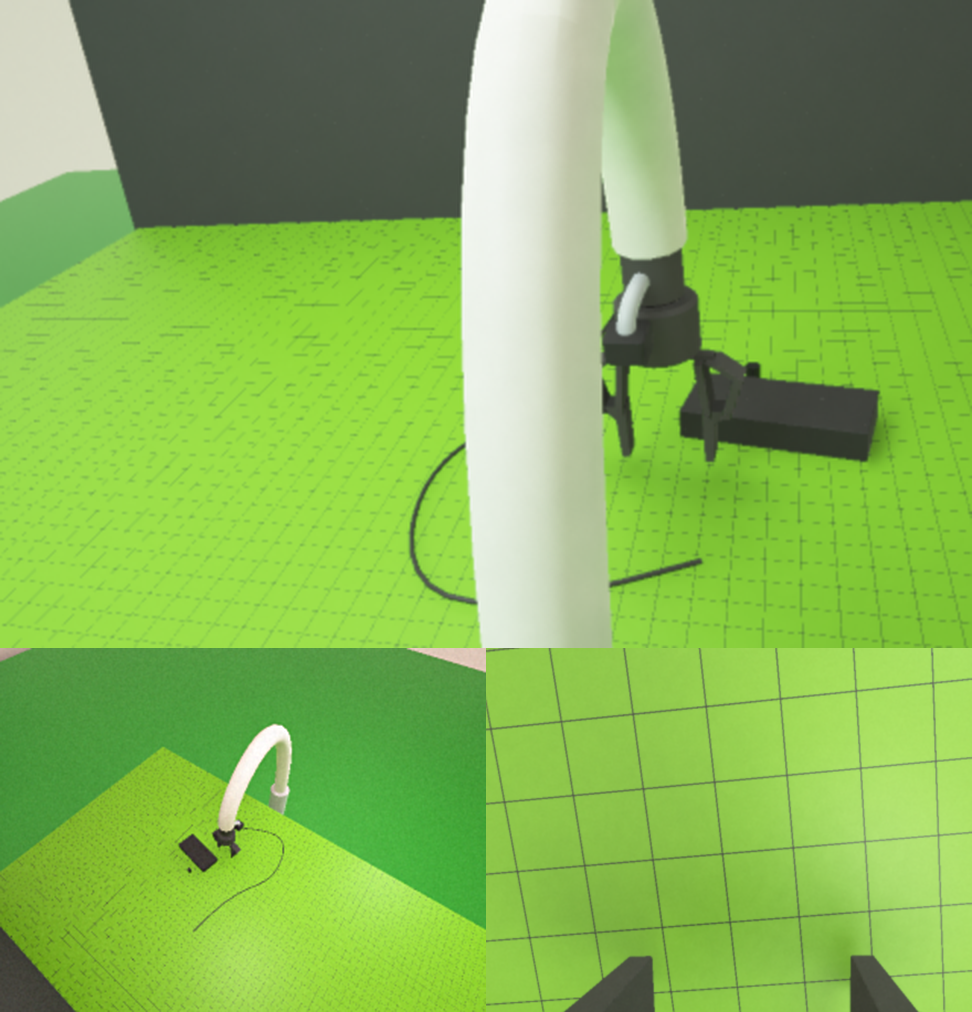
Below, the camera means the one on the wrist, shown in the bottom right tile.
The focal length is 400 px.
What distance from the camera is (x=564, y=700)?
5.83 inches

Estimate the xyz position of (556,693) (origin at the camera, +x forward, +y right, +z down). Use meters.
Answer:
(0.148, -0.058, -0.046)

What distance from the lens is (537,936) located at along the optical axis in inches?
6.17

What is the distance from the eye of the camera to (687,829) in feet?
0.474

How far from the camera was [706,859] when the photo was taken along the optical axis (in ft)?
0.473

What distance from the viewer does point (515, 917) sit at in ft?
0.516

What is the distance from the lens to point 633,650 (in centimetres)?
14.3

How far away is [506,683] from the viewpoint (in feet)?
0.495

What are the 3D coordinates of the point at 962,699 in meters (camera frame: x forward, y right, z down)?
(0.126, 0.078, -0.043)

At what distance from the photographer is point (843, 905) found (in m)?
0.137

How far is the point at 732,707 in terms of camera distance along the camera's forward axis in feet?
0.456
